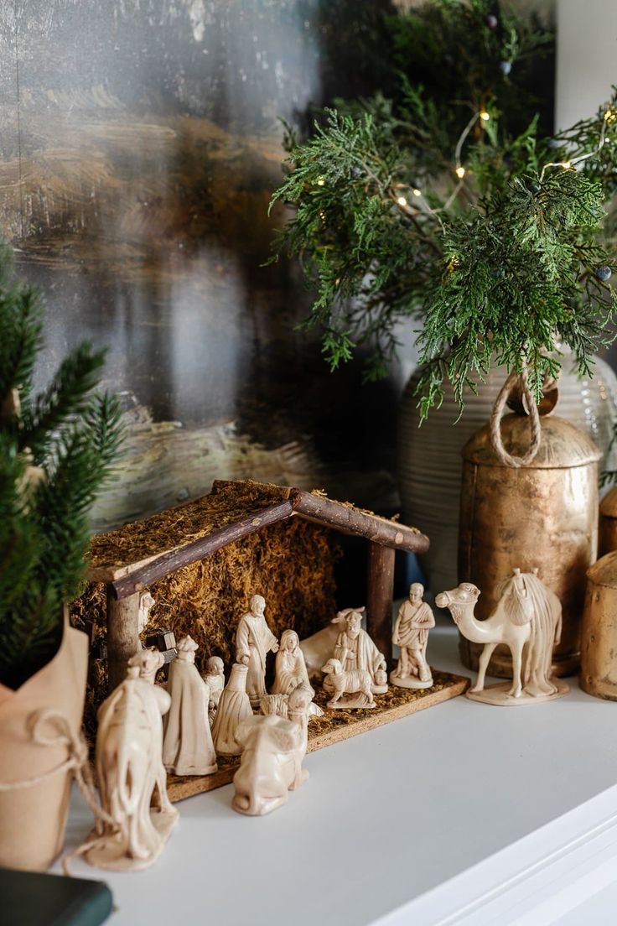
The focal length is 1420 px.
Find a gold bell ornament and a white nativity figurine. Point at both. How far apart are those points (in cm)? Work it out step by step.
Gold bell ornament: at (528, 514), depth ≈ 116.5 cm
White nativity figurine: at (132, 777), depth ≈ 90.2 cm
Difference in the image plane ≈ 33.2 cm
Depth difference = 116.5 − 90.2 = 26.3 cm
Distance = √(difference in the image plane² + depth difference²) = √(33.2² + 26.3²) = 42.4 cm
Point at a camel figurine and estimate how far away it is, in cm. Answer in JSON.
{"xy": [515, 632], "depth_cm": 112.5}
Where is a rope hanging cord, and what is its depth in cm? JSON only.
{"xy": [532, 421], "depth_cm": 114.6}
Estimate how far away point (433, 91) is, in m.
1.386
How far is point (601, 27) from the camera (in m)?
1.361
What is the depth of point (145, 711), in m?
0.912
